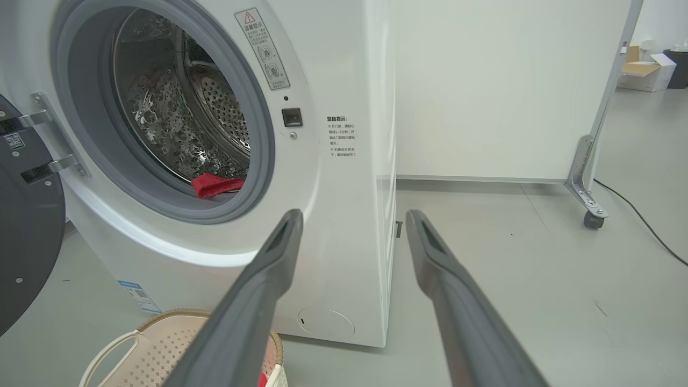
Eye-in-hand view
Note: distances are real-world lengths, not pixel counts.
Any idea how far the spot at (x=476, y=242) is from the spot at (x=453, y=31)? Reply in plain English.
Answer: The Euclidean distance from the spot at (x=476, y=242) to the spot at (x=453, y=31) measures 0.562m.
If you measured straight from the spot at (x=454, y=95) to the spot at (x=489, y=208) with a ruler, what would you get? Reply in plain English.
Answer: The vector from the spot at (x=454, y=95) to the spot at (x=489, y=208) has a length of 0.375m.
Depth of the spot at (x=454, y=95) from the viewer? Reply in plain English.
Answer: The estimated depth of the spot at (x=454, y=95) from the camera is 0.761m.
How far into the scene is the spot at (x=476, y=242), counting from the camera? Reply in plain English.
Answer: Measured from the camera, the spot at (x=476, y=242) is 0.724m away.
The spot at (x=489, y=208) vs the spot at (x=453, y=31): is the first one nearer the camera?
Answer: no
